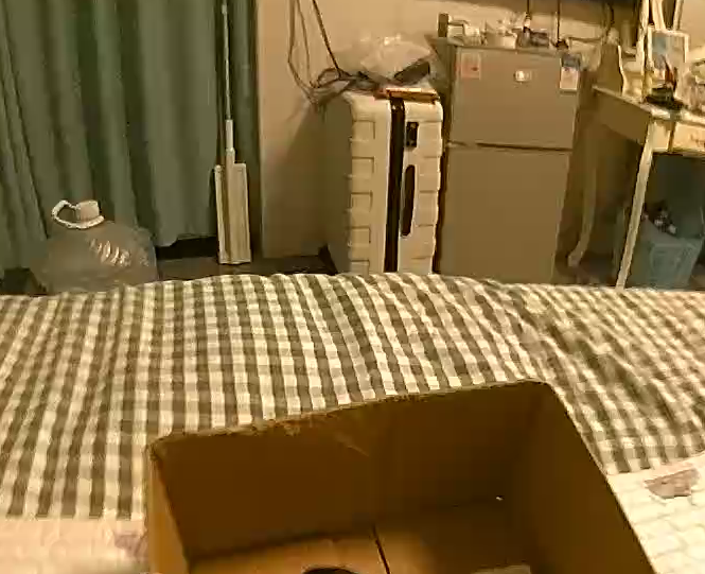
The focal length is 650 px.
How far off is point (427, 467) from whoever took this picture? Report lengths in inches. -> 14.2
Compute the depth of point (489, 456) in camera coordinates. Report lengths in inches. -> 14.5
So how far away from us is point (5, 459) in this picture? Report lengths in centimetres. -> 38.9
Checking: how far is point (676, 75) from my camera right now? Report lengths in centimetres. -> 196.2
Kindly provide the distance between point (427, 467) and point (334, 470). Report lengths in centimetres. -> 5.7
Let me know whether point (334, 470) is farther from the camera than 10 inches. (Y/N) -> Y
